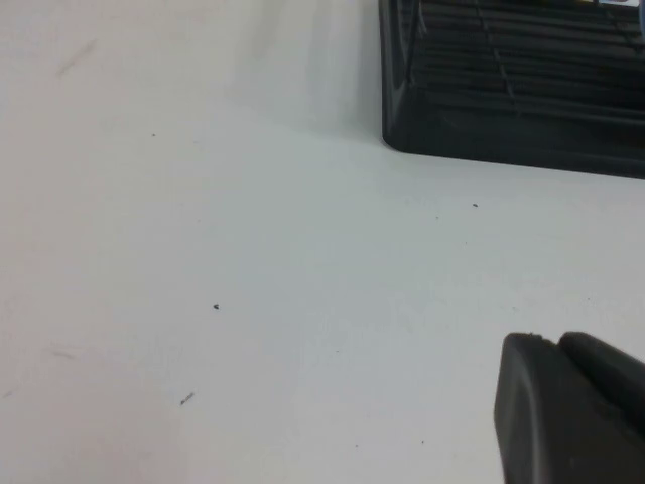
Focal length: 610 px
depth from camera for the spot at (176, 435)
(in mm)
Approximately 257 mm
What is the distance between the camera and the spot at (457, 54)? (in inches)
Approximately 19.5 in
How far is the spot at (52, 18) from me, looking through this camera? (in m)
Approximately 0.567 m
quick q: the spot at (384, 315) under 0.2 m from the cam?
No
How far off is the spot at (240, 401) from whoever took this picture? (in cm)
Approximately 27.0 cm
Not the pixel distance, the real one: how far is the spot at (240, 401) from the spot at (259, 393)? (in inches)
Approximately 0.4 in
